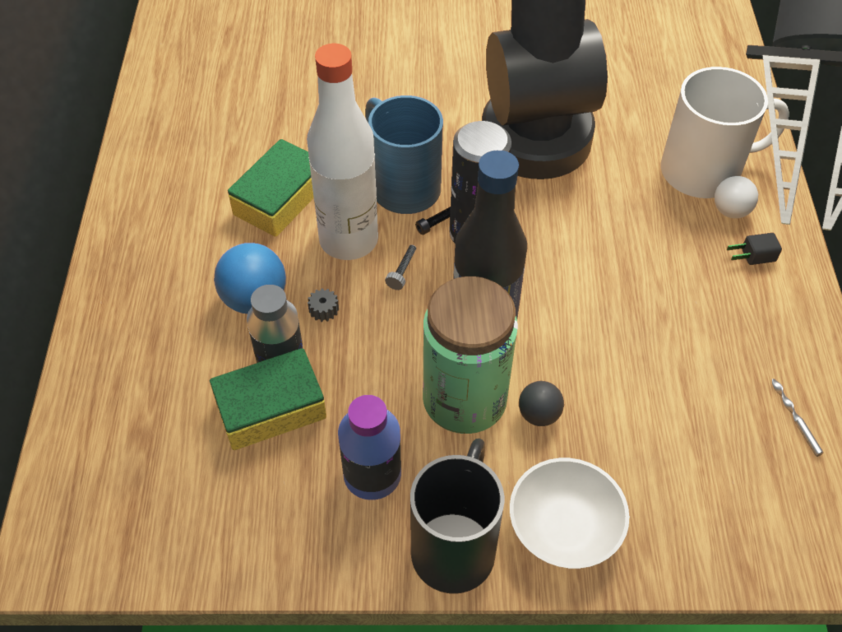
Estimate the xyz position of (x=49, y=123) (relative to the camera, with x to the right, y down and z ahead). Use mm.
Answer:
(-413, -213, 1111)

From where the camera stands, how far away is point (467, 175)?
91.2 centimetres

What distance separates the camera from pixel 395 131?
1.028 metres

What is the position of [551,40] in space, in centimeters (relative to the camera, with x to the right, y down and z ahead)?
(12.4, -26.2, 95.3)

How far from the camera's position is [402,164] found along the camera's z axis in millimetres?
971

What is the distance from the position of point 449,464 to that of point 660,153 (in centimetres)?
49.7

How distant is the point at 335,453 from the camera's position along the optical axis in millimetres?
868

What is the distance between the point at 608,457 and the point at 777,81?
1.074 metres

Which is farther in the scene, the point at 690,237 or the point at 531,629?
the point at 531,629

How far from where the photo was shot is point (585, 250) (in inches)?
39.48

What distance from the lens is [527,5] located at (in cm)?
93.8

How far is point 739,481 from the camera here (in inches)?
33.60

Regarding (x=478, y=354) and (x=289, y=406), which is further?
(x=289, y=406)

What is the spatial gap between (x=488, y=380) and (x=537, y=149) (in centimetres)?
32.8

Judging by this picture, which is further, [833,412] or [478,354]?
[833,412]

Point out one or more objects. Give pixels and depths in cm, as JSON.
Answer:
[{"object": "bolt", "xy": [397, 276], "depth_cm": 95.9}, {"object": "charger", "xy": [758, 248], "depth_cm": 97.6}]

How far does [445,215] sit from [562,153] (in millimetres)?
139

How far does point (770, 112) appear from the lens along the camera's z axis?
56.7 cm
